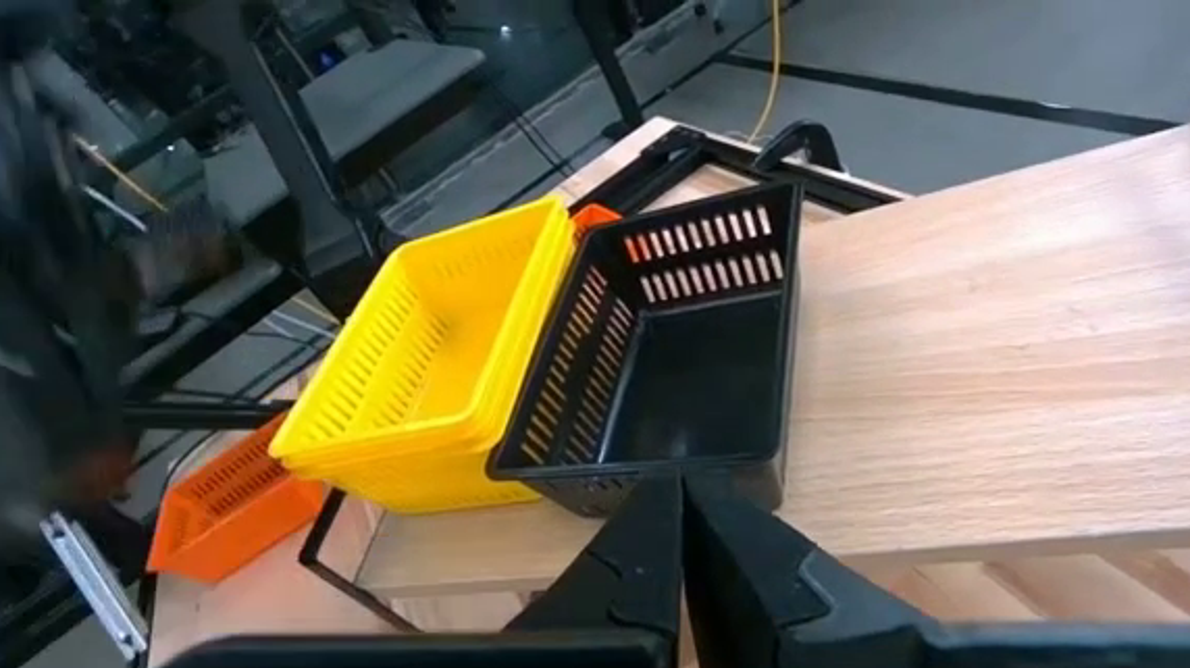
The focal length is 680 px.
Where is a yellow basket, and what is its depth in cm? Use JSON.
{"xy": [390, 433], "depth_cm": 27.5}
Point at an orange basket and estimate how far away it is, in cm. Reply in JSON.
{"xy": [219, 498], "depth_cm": 69.7}
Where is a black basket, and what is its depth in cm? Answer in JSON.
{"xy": [654, 396], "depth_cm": 32.4}
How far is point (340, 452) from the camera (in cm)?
29.1
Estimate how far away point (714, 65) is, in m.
3.40
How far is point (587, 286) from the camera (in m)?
0.33
